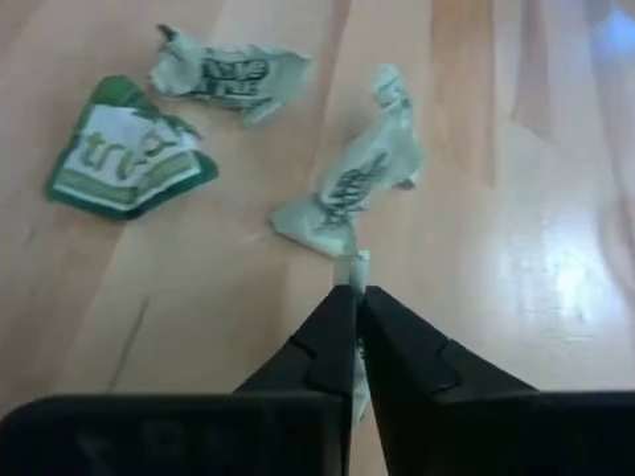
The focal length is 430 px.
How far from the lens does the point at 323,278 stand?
133mm

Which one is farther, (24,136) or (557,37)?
(557,37)

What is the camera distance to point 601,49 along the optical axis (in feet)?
0.991

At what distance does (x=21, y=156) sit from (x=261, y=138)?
6.5 centimetres

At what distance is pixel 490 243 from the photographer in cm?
17.4

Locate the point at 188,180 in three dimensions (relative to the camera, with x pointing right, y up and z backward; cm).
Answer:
(-3.1, 1.4, -10.5)

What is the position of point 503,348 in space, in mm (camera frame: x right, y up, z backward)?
(69, -41, -158)

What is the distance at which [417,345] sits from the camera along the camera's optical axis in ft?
0.238

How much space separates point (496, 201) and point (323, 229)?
0.093 meters

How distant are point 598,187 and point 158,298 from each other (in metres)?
0.235

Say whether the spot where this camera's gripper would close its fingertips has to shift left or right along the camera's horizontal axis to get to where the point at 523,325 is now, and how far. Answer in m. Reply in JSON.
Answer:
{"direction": "right", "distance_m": 0.068}

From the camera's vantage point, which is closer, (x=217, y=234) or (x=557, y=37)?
(x=217, y=234)

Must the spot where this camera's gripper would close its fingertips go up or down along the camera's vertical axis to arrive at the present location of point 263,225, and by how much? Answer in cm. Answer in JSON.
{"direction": "up", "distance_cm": 2.2}

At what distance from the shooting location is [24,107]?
0.109 m

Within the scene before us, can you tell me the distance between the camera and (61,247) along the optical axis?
0.103 metres

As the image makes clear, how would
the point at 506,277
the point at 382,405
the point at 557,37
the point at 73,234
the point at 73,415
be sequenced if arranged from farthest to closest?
1. the point at 557,37
2. the point at 506,277
3. the point at 73,234
4. the point at 382,405
5. the point at 73,415

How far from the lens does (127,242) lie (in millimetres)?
110

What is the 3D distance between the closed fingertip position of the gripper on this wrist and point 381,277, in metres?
0.036

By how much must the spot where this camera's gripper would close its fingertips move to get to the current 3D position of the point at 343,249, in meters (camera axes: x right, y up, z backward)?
(-0.005, 0.015, -0.028)

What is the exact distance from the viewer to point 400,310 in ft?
0.292

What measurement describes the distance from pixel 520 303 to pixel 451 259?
0.121ft

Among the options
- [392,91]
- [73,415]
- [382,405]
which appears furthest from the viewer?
[392,91]

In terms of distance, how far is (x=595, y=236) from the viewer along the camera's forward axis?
0.214m

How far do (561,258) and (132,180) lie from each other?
0.593 feet

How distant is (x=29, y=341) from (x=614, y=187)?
0.280 m

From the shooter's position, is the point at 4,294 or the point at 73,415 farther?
the point at 4,294

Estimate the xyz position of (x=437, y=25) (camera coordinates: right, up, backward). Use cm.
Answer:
(6.0, 10.6, -21.2)
